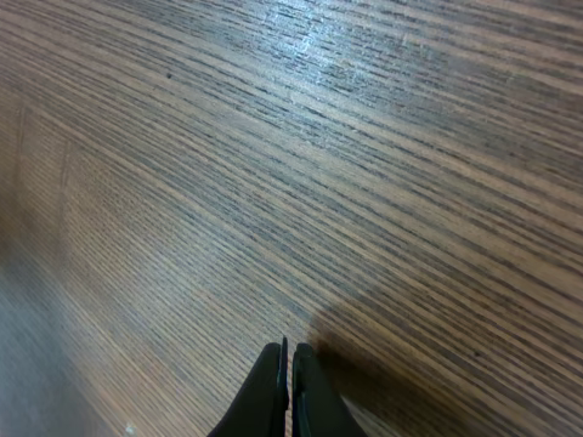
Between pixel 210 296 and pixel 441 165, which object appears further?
pixel 210 296

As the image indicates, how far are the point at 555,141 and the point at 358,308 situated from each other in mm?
51

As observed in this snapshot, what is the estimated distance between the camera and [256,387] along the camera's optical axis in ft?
0.228

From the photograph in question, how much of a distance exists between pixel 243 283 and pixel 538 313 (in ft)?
0.228

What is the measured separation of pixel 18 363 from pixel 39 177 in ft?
0.345

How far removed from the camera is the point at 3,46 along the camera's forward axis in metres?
0.163

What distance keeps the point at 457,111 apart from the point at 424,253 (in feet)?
0.094

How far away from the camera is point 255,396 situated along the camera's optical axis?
0.218 ft

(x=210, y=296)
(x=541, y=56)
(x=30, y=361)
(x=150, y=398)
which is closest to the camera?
(x=541, y=56)

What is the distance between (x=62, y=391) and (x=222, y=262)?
0.413ft

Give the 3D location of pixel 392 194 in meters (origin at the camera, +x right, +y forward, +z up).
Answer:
(0.021, 0.083, 0.005)

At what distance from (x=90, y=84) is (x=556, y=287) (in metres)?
0.145

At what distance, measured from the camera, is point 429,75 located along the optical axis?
76mm

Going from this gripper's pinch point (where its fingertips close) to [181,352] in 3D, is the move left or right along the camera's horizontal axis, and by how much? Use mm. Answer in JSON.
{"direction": "left", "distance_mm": 35}

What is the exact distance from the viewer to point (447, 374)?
0.271 feet

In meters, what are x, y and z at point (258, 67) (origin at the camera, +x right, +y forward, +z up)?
(-0.008, 0.097, 0.037)

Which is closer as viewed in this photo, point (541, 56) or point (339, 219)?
point (541, 56)

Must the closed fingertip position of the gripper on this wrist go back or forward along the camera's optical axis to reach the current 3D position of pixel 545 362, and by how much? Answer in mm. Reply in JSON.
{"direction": "back", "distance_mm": 22}

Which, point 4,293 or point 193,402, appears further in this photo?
point 4,293

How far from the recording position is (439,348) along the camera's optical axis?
0.083 meters

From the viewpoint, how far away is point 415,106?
0.078 metres

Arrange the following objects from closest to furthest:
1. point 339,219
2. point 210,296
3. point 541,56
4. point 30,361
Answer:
point 541,56 < point 339,219 < point 210,296 < point 30,361

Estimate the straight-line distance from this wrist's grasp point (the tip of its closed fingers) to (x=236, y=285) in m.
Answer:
0.027

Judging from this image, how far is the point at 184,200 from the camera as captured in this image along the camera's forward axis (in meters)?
0.117

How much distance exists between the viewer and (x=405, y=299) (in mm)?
85

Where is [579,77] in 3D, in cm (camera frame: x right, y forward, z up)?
(4.7, 6.4, 2.3)

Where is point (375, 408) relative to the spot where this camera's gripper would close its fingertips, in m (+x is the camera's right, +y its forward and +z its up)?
(0.021, -0.002, -0.010)
